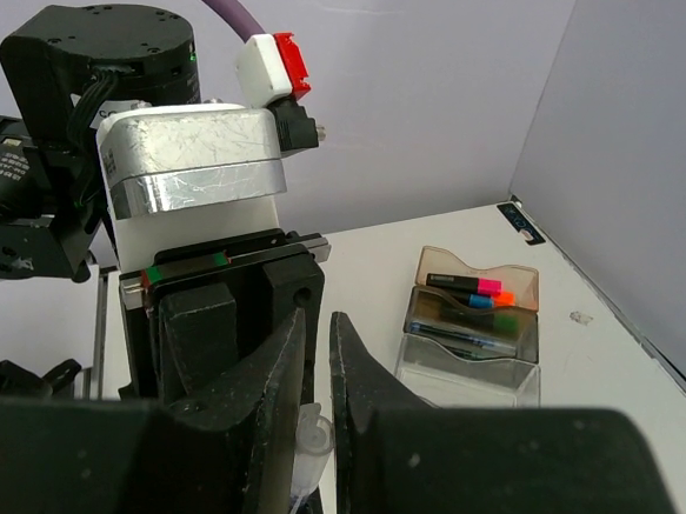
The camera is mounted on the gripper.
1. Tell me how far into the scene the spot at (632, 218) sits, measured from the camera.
About 64.3 centimeters
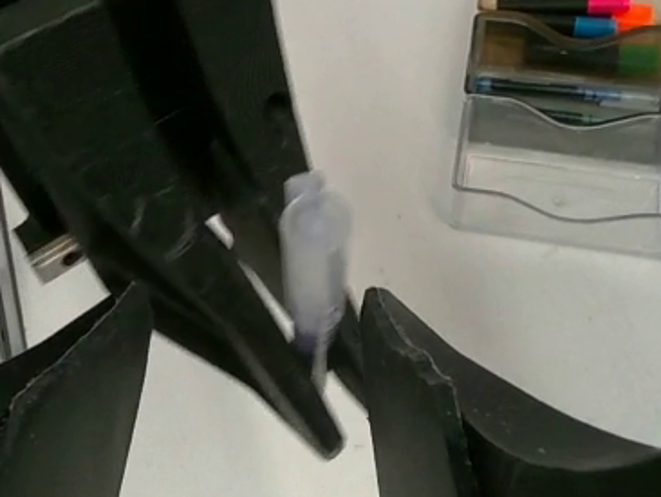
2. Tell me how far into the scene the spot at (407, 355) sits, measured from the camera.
About 10.6 centimeters
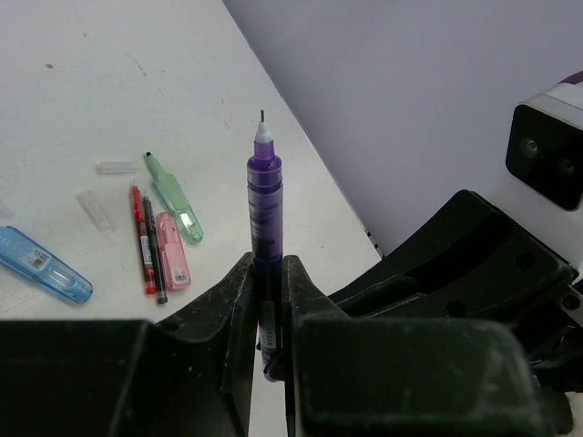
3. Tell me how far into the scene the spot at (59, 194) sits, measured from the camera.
About 32.6 centimeters
